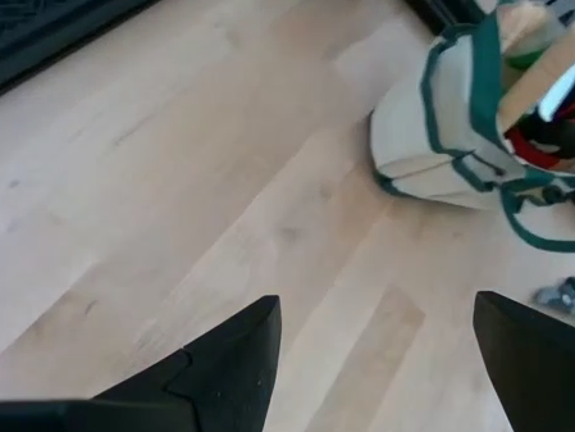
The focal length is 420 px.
Determine how far the end effector tips are from the pale wooden handle located at (574,44). 210 millimeters
